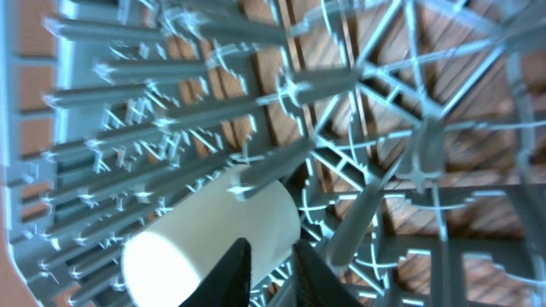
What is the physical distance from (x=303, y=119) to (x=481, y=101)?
10.0 centimetres

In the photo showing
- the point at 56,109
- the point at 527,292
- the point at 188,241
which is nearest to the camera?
the point at 188,241

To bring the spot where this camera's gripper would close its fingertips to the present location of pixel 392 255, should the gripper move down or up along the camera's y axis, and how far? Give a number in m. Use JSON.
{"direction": "down", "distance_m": 0.028}

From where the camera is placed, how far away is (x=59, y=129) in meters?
0.261

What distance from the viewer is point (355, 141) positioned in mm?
159

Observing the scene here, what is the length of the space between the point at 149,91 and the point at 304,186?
0.168m

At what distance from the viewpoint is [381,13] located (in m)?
0.150

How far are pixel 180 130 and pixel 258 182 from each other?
5.4cm

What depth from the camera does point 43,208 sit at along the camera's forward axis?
1.049 feet

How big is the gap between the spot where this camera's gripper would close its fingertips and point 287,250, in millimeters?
86

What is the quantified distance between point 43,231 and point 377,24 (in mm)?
418

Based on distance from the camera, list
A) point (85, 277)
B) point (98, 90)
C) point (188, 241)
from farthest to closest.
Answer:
1. point (85, 277)
2. point (98, 90)
3. point (188, 241)

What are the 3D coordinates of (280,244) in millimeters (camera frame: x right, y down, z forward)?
(6, 56, 167)

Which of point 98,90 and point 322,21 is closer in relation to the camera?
point 322,21

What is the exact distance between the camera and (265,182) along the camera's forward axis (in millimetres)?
138

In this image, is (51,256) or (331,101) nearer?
(331,101)

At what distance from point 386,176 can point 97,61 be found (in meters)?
0.259

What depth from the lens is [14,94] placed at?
0.725ft

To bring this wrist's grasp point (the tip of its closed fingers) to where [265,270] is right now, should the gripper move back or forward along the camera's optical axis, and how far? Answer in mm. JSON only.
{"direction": "forward", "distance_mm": 63}

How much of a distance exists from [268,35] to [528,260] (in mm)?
181

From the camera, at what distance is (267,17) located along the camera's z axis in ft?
0.625

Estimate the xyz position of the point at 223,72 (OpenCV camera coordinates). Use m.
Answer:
(-0.039, -0.066, 0.225)

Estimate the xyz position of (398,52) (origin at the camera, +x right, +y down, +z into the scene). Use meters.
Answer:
(0.071, -0.055, 0.151)

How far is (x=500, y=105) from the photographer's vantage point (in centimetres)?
13.9

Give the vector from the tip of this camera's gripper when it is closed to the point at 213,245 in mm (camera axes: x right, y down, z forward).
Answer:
(-27, 10, 38)

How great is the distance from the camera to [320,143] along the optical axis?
184 millimetres

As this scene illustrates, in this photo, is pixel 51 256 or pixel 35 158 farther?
pixel 51 256
